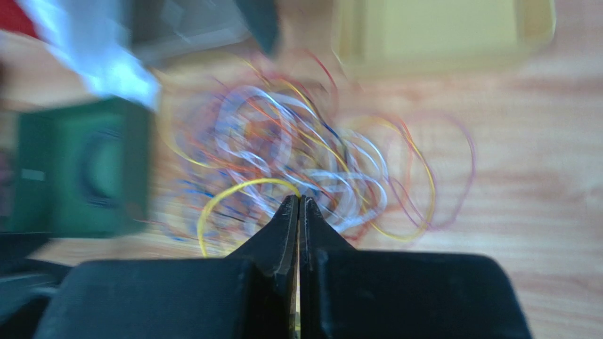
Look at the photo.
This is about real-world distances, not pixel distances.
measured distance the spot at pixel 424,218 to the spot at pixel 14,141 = 60.6cm
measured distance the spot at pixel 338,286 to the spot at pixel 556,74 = 38.7cm
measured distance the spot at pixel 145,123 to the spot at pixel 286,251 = 44.0cm
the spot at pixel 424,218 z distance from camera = 32.4cm
